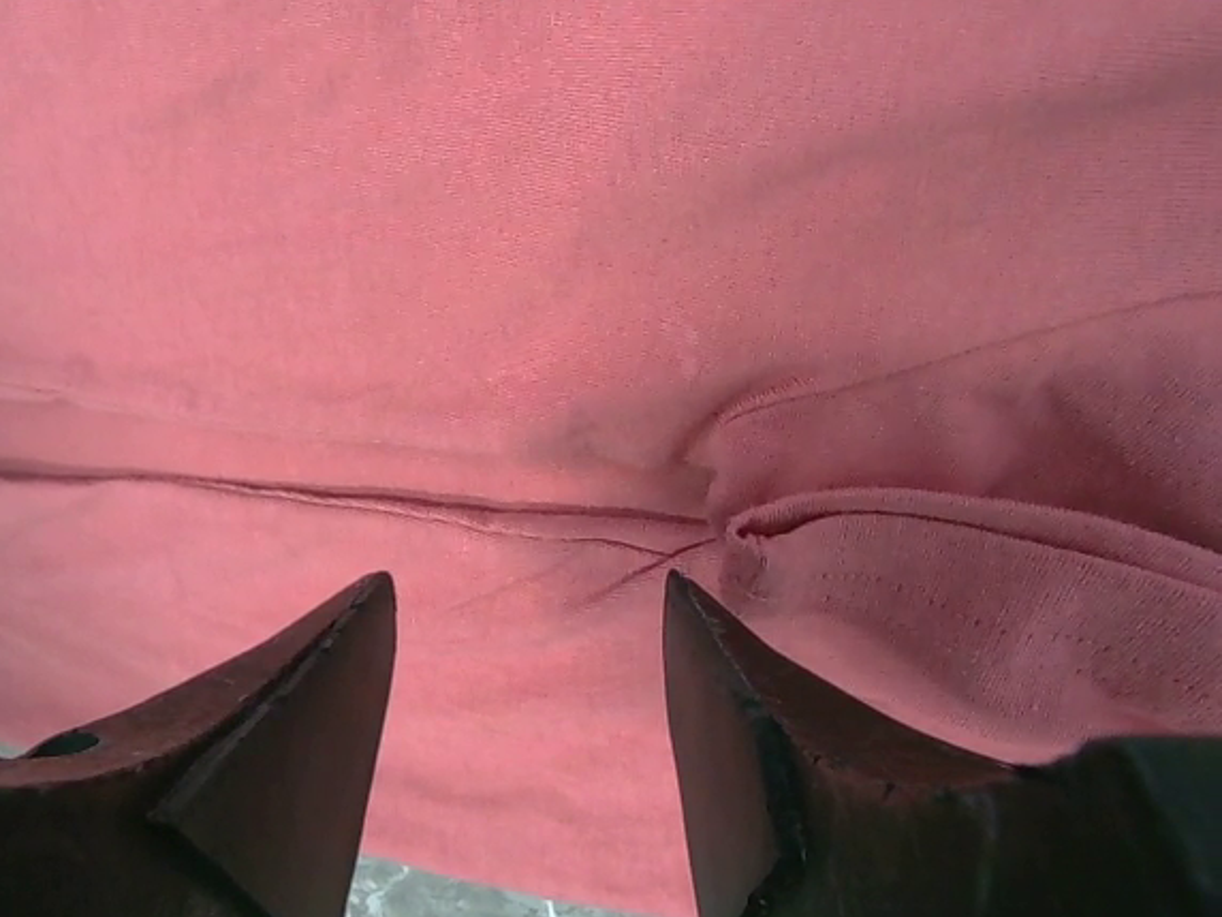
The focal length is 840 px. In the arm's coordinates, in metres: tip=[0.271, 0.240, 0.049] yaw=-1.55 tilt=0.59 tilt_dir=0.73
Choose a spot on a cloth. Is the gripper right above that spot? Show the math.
Cloth: pixel (530, 300)
Going straight down, the gripper lands at: (600, 513)
Gap right in the image ≈ -0.015 m
Gap up in the image ≈ 0.044 m
Image right, in the arm's axes = (cos(yaw), sin(yaw)) = (cos(-1.55), sin(-1.55)) = (0.021, -1.000)
Image up, in the arm's axes = (-sin(yaw), cos(yaw)) = (1.000, 0.021)
Move = gap right × image right + gap up × image up = -0.015 × (0.021, -1.000) + 0.044 × (1.000, 0.021) = (0.044, 0.016) m
New position = tip + move = (0.271, 0.240) + (0.044, 0.016) = (0.315, 0.256) m
Distance to move = √(0.044² + 0.016²) = 0.047 m
Lined up (within 0.02 m)? 0.047 ≥ 0.02, so no
